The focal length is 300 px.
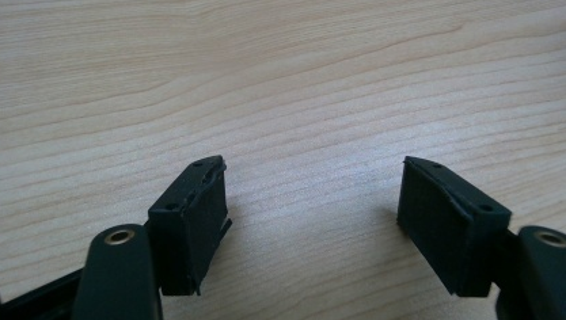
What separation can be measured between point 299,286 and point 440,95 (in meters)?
0.107

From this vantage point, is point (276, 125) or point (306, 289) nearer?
point (306, 289)

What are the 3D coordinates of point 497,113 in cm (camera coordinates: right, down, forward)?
(9.7, -2.1, 13.2)

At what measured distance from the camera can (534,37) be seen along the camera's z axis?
157 millimetres

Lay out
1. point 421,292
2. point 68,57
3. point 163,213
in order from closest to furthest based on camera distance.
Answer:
point 163,213 < point 421,292 < point 68,57

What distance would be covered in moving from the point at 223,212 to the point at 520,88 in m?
0.148

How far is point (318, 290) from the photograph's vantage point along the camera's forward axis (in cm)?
9.6

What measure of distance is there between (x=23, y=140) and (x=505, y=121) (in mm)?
210

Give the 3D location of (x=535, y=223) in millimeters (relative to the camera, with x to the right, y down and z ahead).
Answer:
(92, 23, 107)

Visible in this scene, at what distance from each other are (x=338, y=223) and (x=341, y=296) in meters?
0.025

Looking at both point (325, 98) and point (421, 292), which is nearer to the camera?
point (421, 292)

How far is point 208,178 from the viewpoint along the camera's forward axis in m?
0.080

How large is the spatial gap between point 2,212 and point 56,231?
0.078 ft

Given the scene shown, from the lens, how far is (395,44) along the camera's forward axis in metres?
0.155

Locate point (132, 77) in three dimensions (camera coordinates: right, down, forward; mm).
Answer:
(-73, -40, 143)

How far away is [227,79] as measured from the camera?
142 millimetres

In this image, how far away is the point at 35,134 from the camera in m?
0.126

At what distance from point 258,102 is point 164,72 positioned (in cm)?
5.1

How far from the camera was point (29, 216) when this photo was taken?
109 mm

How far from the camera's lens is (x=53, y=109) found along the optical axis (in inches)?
5.26

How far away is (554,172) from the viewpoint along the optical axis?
0.117 m

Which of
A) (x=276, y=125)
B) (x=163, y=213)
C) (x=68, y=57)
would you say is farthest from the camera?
(x=68, y=57)

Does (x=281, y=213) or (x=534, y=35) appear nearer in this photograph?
(x=281, y=213)
